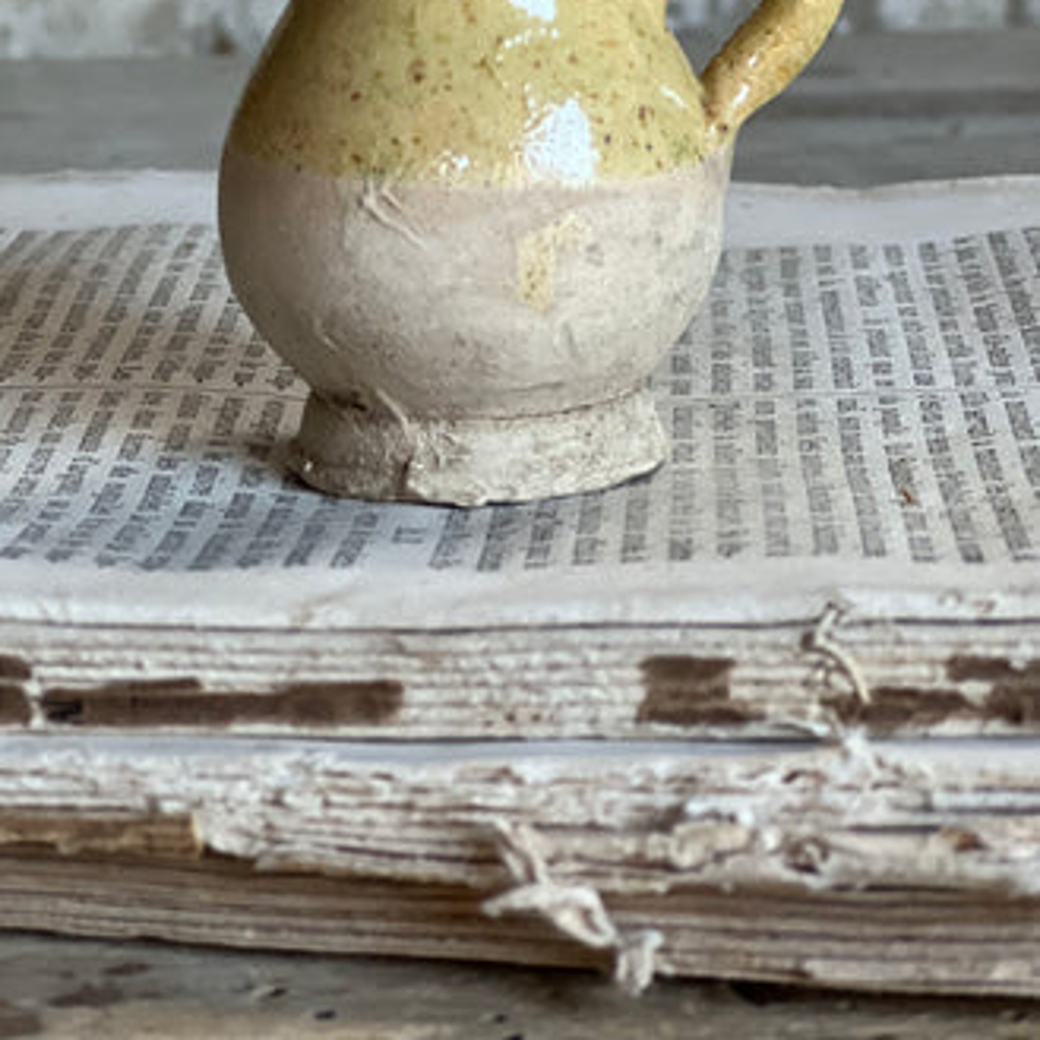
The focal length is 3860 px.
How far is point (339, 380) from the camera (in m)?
0.442
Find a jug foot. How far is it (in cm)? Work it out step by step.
Location: (475, 450)
Endpoints: (289, 456), (668, 447)
Size in pixels = √((668 − 289)² + (456 − 447)²) = 379 px
Actual size ≈ 4.4 cm
Distance = focal length × actual size ÷ size in pixels = 3860 × 4.4 ÷ 379 = 44.8 cm
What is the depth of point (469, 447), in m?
0.441
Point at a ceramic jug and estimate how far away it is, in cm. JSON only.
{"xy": [494, 112], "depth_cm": 43.5}
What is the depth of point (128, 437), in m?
0.465
